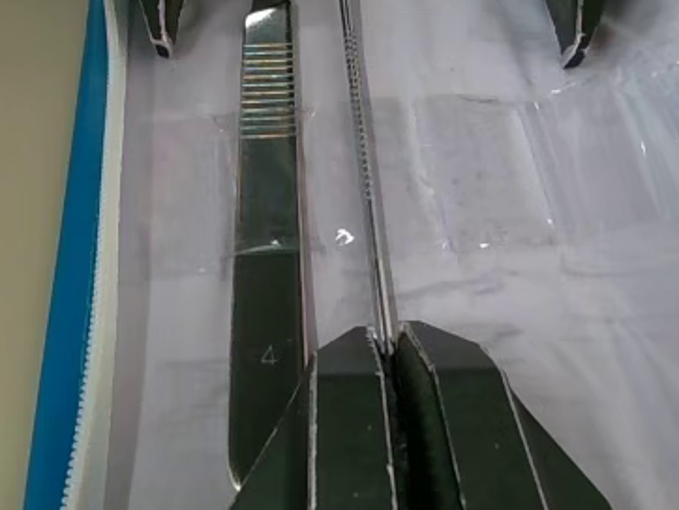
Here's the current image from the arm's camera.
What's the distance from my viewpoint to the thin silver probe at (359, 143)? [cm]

12.8 cm.

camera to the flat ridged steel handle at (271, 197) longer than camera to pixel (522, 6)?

No.

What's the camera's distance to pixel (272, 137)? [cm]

12.8 cm.

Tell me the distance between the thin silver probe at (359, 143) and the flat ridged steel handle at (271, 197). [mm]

19 mm.

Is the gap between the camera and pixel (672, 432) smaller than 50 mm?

No.

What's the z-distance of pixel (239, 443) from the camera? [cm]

9.7 cm.

